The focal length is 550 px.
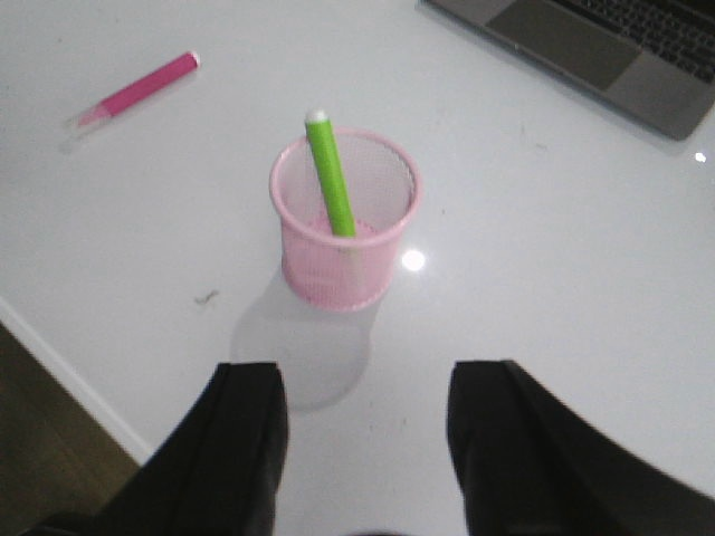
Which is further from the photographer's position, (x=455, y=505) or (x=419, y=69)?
(x=419, y=69)

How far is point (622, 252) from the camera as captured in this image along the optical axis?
432mm

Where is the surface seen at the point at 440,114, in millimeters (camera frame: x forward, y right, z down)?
(495, 78, -126)

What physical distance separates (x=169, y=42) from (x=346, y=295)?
12.42 inches

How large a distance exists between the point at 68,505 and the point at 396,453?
0.908 meters

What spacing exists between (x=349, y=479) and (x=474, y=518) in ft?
0.840

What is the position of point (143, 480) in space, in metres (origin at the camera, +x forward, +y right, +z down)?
(0.080, -0.030, 0.033)

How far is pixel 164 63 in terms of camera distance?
1.640ft

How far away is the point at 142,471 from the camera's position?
82mm

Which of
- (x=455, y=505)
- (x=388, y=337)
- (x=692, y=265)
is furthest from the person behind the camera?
(x=692, y=265)

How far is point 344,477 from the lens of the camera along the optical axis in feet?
1.091

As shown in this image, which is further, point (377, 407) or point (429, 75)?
point (429, 75)

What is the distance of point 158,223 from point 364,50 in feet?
0.858

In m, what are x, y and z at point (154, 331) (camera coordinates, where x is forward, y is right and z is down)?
(0.370, -0.133, 0.051)

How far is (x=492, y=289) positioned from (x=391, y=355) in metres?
0.093

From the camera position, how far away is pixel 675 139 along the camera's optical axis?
493 mm

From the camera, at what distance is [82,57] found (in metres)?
0.495

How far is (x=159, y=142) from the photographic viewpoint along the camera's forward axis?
0.452 m

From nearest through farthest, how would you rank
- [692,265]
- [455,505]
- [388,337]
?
[455,505] < [388,337] < [692,265]

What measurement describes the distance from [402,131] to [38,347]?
32.2 cm

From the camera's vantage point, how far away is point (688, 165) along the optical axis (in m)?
0.485

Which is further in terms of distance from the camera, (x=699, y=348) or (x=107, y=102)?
(x=107, y=102)

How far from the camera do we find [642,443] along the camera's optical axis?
357 millimetres
